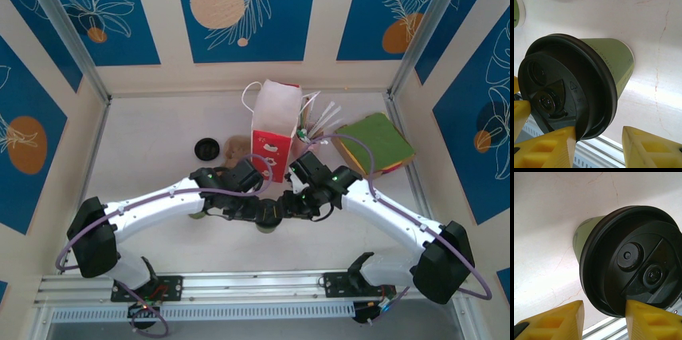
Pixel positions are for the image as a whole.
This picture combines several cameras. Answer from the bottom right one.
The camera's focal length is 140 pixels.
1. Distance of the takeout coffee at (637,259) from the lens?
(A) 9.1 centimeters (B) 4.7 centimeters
A
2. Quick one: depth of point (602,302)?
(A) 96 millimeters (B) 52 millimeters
A
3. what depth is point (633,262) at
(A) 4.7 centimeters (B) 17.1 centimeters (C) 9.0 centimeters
C
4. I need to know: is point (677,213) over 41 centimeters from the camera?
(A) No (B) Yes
A
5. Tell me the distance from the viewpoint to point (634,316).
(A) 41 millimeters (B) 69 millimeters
B
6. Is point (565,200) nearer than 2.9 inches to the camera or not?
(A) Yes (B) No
B
